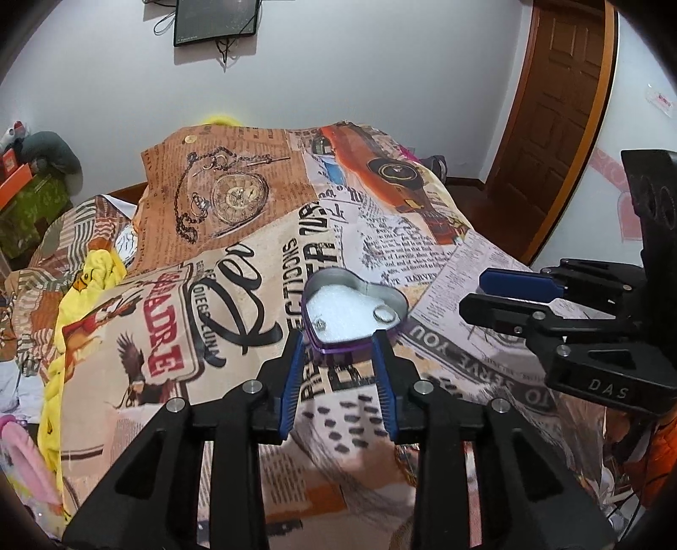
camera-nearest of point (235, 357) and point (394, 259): point (235, 357)
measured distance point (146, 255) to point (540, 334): 602 millimetres
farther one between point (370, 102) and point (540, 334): point (370, 102)
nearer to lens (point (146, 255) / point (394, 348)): point (394, 348)
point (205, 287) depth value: 262 millimetres
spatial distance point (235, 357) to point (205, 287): 87 millimetres
